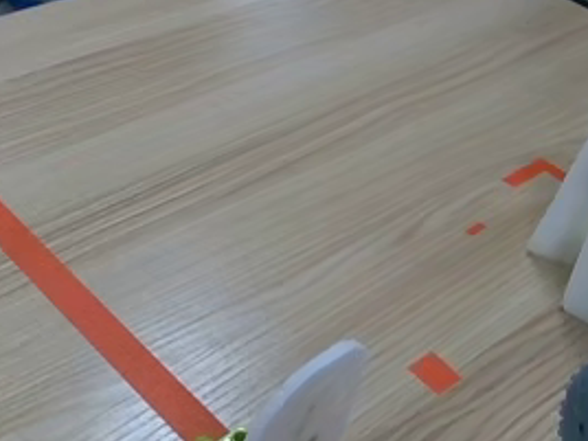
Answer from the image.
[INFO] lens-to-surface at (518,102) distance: 63.4cm
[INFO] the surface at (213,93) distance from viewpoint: 57.2cm
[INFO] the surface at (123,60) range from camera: 58.3cm
